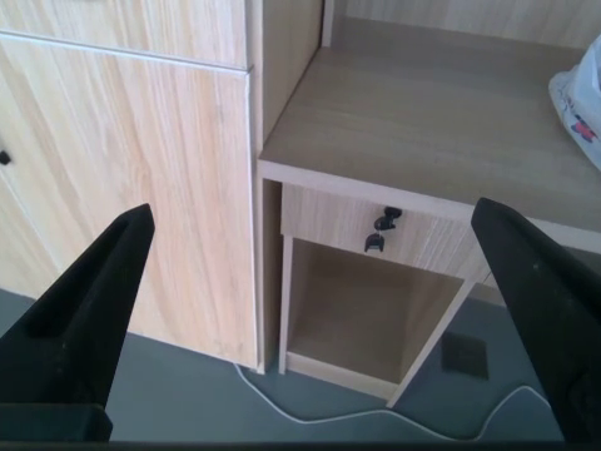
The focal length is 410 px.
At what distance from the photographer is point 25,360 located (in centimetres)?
7.1

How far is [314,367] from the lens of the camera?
3.273 ft

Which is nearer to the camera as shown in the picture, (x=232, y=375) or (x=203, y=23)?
(x=203, y=23)

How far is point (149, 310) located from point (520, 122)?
79.3cm

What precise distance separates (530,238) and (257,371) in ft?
3.31

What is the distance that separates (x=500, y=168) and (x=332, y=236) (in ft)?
0.76

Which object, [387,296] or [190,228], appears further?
[387,296]

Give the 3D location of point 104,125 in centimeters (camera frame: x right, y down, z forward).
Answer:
(-26.5, -13.3, 53.7)

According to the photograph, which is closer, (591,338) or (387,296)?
(591,338)

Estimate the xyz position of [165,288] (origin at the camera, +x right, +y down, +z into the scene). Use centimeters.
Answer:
(-27.6, 13.1, 81.7)

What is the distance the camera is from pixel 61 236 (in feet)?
2.54

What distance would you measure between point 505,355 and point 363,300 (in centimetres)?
43.3

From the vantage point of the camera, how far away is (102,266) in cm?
9.8

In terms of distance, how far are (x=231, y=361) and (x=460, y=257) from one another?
2.115ft

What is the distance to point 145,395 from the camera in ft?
3.23

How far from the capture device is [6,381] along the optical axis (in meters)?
0.07

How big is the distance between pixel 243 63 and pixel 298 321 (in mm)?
713

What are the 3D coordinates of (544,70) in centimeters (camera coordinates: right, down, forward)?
(39.7, -25.3, 70.6)

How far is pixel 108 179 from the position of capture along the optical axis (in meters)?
0.61

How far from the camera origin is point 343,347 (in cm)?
98.2

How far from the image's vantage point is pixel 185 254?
0.71 m

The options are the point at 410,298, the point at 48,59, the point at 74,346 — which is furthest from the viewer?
the point at 410,298

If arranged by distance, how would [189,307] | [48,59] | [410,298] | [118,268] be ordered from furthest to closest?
[410,298] → [189,307] → [48,59] → [118,268]
